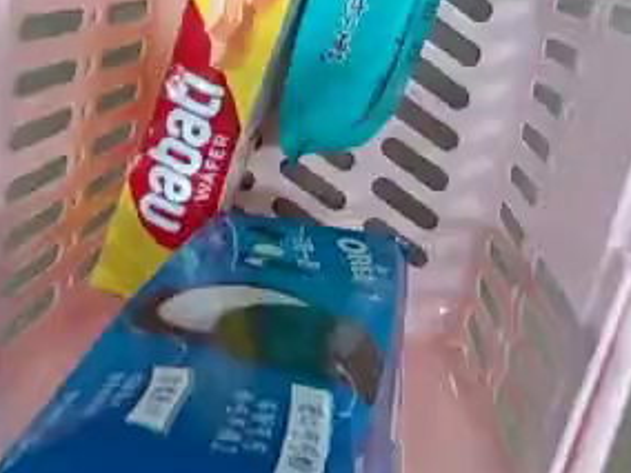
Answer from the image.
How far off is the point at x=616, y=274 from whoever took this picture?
about 0.230 m

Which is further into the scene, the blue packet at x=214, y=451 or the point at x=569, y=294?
the point at x=569, y=294

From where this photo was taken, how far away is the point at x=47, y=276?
about 0.303 m

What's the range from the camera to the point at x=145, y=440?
about 0.132 m

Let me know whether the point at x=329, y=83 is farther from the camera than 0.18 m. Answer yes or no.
yes

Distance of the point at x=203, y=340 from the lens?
about 0.167 m

